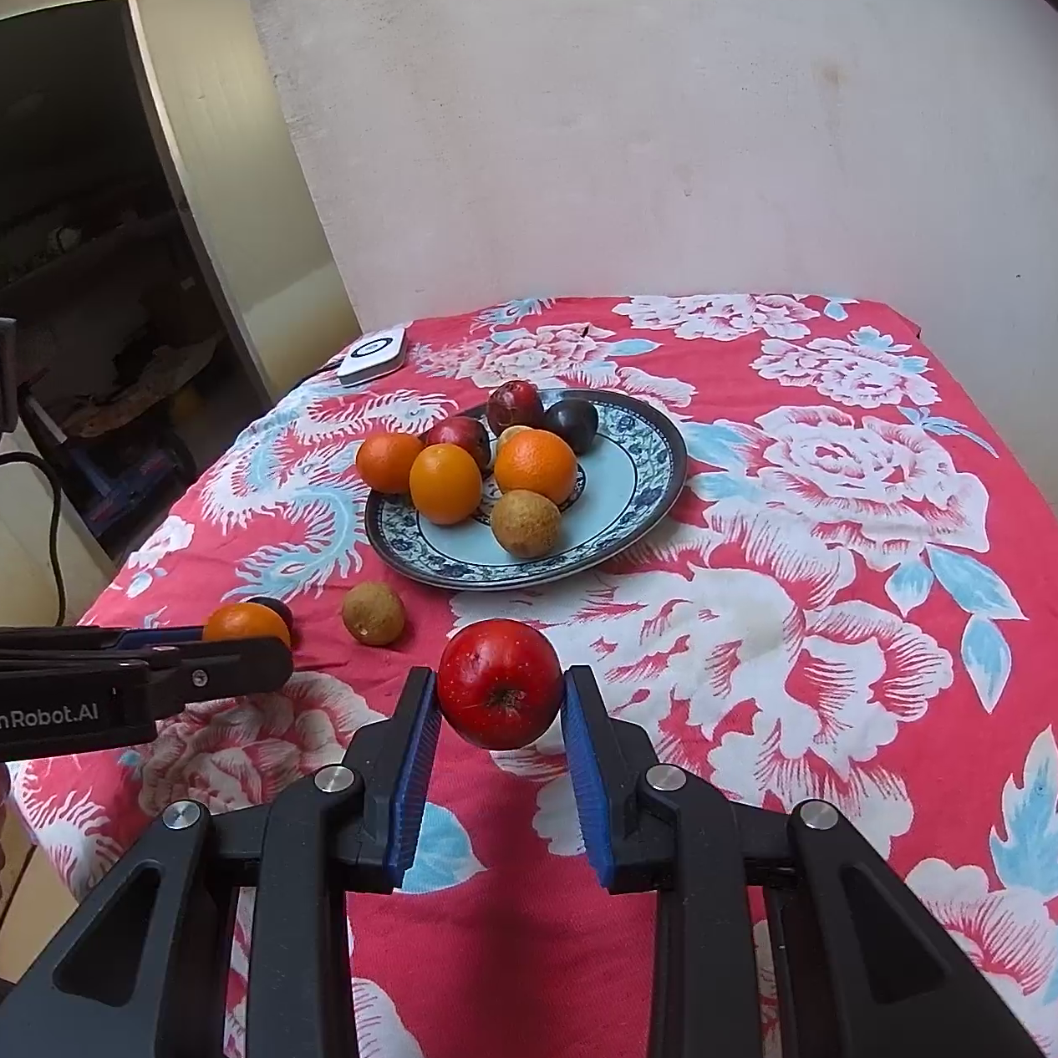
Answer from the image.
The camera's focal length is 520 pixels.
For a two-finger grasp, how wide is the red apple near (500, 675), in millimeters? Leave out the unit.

28

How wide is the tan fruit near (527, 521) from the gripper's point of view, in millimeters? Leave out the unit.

26

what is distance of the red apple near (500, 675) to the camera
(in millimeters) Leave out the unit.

106

